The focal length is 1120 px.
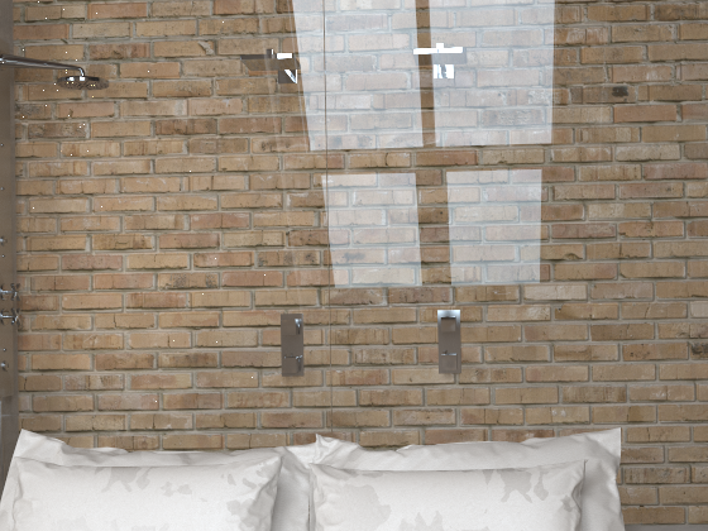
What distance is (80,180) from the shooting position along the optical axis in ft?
11.5

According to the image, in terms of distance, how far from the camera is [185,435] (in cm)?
344

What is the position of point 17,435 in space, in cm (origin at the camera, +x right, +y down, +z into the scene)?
(-103, 52, 349)

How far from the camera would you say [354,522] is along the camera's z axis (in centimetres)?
279

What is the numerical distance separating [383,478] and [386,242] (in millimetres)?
807

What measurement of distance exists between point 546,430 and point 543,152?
0.83m

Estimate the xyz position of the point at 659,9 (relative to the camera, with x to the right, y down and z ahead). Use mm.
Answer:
(914, -766, 3328)

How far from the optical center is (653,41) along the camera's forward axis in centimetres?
333

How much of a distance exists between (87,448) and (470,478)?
1.27 m

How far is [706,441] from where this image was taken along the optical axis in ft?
10.7

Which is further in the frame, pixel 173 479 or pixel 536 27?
pixel 536 27

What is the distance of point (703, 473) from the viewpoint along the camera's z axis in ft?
10.7

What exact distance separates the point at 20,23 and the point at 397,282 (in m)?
1.42

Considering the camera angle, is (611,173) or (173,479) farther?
(611,173)

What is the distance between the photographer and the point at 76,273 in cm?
349

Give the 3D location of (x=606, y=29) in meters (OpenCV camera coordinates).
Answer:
(0.76, -0.71, 3.34)

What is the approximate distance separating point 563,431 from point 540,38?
1182 mm

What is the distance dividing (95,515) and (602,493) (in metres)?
1.32

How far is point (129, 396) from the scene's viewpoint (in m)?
3.46

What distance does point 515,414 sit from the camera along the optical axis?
332 cm
